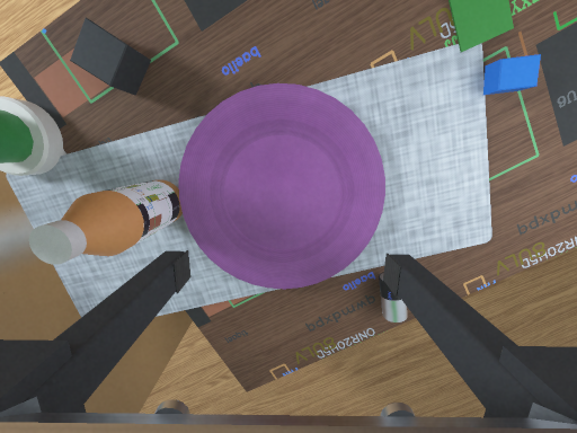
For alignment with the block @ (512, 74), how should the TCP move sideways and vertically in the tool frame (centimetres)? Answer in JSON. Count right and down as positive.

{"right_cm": 24, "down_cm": -14}

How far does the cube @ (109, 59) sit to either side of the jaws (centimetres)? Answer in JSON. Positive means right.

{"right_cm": -18}

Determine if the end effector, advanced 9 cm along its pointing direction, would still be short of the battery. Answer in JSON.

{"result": true}

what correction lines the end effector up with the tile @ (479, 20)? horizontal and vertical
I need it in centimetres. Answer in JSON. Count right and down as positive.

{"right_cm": 21, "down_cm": -20}

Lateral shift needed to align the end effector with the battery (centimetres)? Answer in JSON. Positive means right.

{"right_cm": 14}

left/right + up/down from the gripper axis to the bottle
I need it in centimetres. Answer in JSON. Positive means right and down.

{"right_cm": -15, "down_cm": 0}

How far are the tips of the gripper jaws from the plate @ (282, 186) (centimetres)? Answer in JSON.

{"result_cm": 20}

